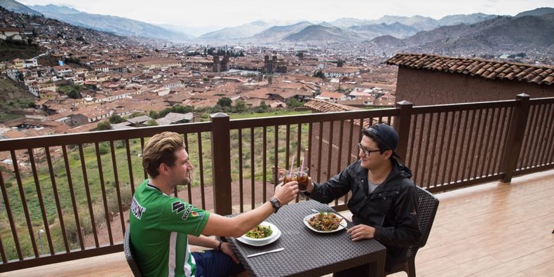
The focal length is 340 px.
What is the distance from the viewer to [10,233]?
12531mm

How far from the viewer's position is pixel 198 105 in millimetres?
21484

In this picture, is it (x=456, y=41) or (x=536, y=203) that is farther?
(x=456, y=41)

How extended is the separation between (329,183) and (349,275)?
0.51 metres

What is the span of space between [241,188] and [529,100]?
345 cm

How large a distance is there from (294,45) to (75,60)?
3642 centimetres

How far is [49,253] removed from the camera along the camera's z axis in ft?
8.16

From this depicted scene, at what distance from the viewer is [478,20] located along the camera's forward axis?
2466cm

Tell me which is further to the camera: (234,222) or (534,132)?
(534,132)

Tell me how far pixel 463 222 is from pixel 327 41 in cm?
4872

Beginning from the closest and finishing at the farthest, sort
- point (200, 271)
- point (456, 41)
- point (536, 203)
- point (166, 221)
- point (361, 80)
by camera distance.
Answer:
point (166, 221), point (200, 271), point (536, 203), point (456, 41), point (361, 80)

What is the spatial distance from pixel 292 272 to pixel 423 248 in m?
1.93

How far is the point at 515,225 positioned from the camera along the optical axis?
10.5 feet

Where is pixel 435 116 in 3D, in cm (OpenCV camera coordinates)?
(477, -67, 1017)

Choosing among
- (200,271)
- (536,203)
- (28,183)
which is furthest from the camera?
(28,183)

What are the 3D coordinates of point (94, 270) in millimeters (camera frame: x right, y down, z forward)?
(-1369, 988, 2537)

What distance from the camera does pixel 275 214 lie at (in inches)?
71.5

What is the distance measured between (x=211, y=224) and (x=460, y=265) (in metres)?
2.16

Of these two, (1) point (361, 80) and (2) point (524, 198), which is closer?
(2) point (524, 198)

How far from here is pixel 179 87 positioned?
94.6ft

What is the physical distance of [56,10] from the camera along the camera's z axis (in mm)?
31047

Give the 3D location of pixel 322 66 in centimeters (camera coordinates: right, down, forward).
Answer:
(481, -769, 3603)

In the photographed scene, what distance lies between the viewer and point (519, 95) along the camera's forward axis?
3820 mm
